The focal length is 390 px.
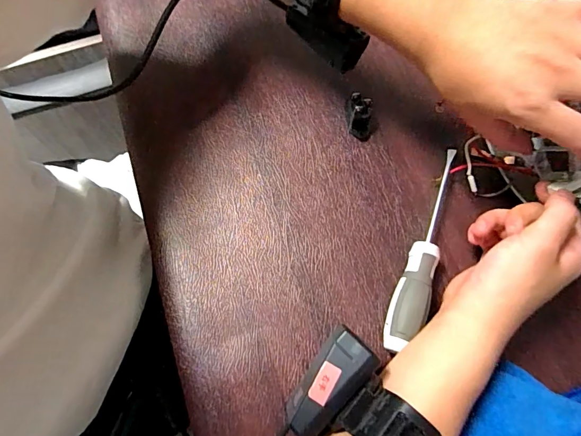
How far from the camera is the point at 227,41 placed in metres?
0.409

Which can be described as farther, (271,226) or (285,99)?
(285,99)

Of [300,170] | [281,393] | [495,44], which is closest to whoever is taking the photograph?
[495,44]

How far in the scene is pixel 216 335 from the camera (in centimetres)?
30.1

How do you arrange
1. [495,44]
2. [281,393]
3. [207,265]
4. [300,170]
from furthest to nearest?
[300,170], [207,265], [281,393], [495,44]

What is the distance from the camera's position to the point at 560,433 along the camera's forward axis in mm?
246

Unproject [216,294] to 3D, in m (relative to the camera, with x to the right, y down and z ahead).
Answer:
(-0.059, 0.061, 0.313)

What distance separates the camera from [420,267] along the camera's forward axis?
30.0 centimetres

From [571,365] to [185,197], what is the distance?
13.28 inches

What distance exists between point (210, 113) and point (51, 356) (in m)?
0.240

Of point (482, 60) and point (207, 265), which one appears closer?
point (482, 60)

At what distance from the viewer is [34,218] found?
0.269m

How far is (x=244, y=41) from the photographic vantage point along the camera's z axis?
1.343 feet

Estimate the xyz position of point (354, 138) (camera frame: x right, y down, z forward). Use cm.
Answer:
(6.0, -7.4, 36.8)

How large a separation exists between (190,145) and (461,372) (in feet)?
0.931

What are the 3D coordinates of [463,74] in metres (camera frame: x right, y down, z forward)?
(0.111, -0.092, 0.252)

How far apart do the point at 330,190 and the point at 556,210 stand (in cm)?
16.8

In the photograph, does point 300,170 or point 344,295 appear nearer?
point 344,295

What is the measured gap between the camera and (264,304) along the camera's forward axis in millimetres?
311

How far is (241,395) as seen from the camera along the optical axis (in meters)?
0.286

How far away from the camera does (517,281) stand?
245 mm

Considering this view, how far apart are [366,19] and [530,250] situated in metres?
0.188

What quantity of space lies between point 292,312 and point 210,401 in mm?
87
